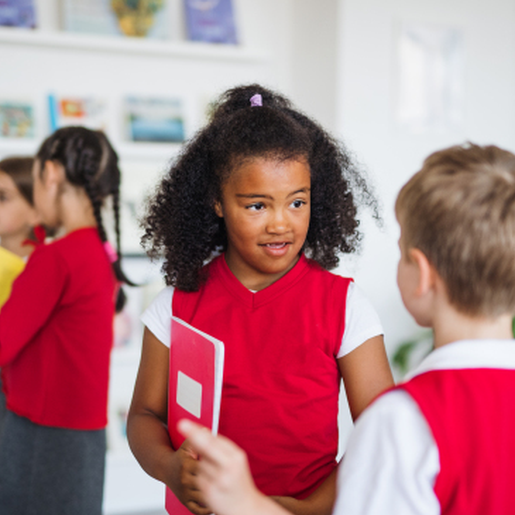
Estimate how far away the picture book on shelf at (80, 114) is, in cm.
284.0
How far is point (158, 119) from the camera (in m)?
2.951
